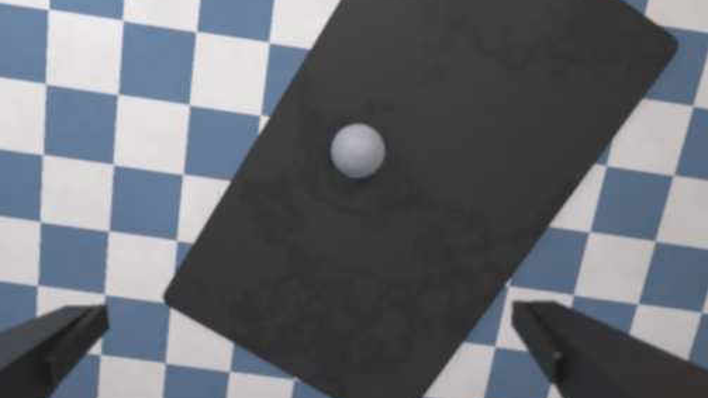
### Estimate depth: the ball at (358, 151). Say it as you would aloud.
Forty-one centimetres.

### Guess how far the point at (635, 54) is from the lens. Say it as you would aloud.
Forty-five centimetres.

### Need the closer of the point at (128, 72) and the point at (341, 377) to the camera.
The point at (128, 72).

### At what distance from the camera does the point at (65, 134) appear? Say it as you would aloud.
Forty-four centimetres.

